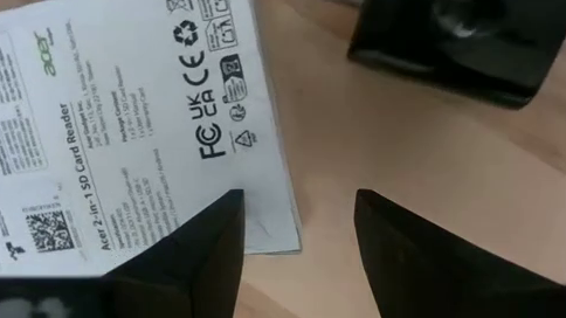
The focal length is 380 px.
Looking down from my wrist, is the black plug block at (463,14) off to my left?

Nope

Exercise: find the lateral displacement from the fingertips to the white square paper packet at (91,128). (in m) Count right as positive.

-0.060

